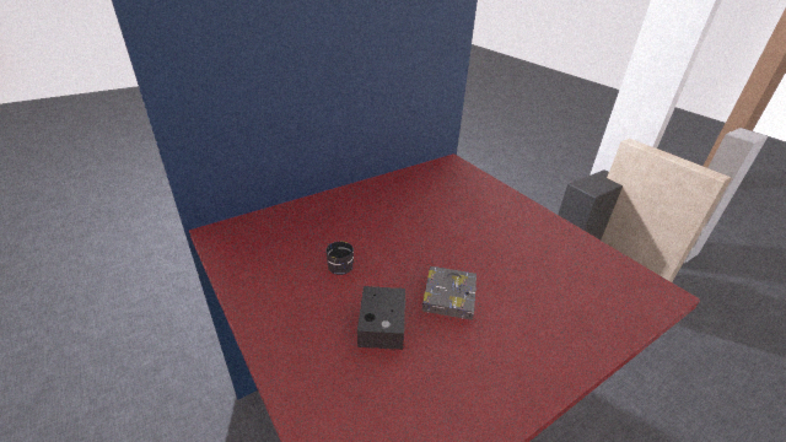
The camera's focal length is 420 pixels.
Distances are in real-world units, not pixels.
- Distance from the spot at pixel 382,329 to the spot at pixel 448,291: 194 millimetres
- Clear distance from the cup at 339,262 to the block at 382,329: 95 millimetres
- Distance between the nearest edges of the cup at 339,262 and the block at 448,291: 176 millimetres
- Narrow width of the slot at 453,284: 32 millimetres
